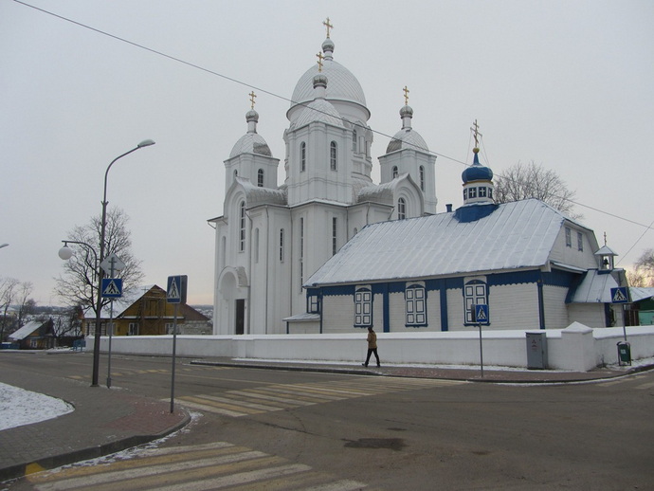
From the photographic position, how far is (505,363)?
19.0 m

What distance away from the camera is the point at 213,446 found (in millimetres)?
7750

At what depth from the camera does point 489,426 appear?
877 cm

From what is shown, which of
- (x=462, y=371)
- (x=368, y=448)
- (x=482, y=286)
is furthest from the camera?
(x=482, y=286)

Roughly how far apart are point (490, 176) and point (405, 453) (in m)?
25.7

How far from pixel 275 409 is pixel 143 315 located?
56.6 metres

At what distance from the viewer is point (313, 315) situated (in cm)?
3431

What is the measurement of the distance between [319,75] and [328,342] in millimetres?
24320

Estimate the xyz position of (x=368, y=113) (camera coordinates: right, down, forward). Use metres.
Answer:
(3.47, -11.13, 48.62)

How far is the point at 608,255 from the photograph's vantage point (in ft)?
94.7

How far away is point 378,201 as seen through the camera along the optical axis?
41.0 metres

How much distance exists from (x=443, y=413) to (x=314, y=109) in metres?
30.3

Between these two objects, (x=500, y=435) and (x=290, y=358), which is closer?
(x=500, y=435)

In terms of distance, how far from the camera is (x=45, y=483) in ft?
20.1

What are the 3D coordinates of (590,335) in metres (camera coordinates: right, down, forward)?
(8.21, 2.80, 18.05)

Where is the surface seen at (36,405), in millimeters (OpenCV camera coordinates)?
(-5640, 3101, 11219)

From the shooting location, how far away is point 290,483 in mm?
5883

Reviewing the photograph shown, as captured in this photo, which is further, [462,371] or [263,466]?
[462,371]

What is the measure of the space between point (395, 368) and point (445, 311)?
23.9 feet

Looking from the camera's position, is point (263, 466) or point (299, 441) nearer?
point (263, 466)

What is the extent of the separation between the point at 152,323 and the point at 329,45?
36014mm

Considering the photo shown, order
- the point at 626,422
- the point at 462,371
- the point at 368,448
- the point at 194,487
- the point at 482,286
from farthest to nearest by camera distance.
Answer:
the point at 482,286
the point at 462,371
the point at 626,422
the point at 368,448
the point at 194,487

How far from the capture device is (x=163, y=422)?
30.8ft
